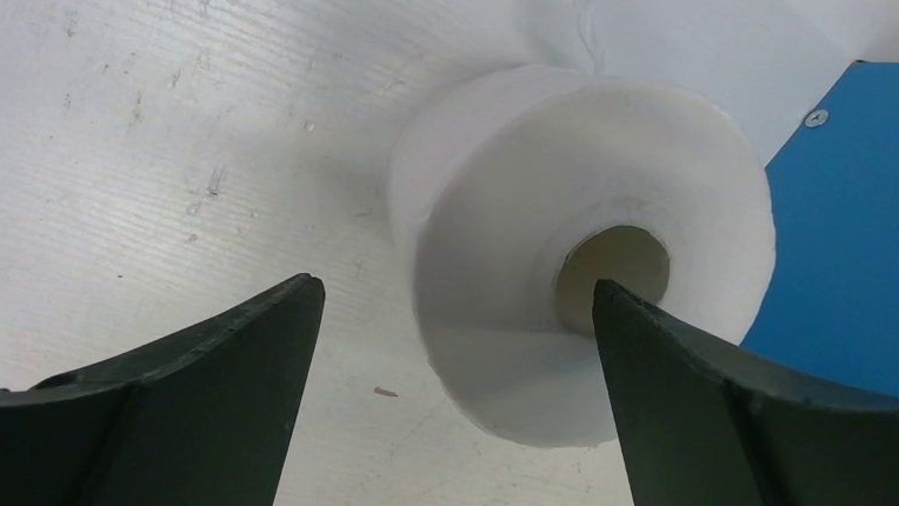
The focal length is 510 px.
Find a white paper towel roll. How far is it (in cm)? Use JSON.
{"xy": [573, 179], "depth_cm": 13.0}
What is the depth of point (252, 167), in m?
0.207
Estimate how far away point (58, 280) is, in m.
0.204
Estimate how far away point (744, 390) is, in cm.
6.9
